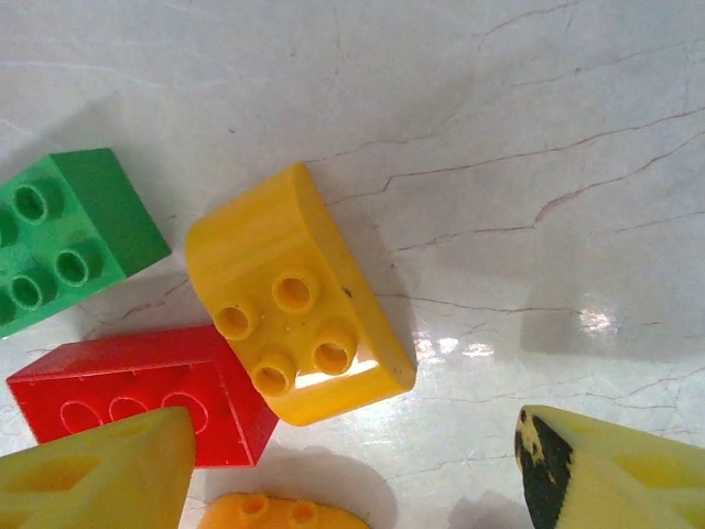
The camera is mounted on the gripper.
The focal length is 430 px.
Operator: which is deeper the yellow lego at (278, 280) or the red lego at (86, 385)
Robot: The red lego
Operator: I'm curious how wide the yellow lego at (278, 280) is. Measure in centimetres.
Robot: Around 3.4 cm
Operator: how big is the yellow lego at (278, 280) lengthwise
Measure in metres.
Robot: Around 0.055 m
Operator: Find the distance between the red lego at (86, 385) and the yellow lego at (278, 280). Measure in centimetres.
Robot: Around 6.8 cm
